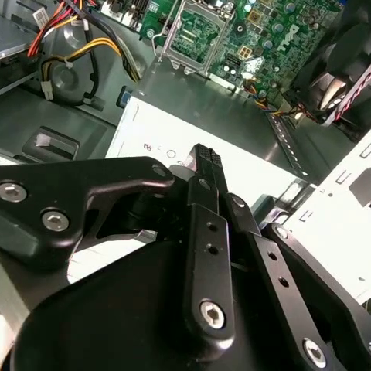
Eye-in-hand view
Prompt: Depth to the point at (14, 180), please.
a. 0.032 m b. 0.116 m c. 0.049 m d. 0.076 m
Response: d

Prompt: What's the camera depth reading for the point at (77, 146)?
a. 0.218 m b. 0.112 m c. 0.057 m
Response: a

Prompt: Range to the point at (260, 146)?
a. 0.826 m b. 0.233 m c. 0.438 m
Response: b

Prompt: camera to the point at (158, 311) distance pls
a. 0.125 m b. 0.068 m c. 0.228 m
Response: b

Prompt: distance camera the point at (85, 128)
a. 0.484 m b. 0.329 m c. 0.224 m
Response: b

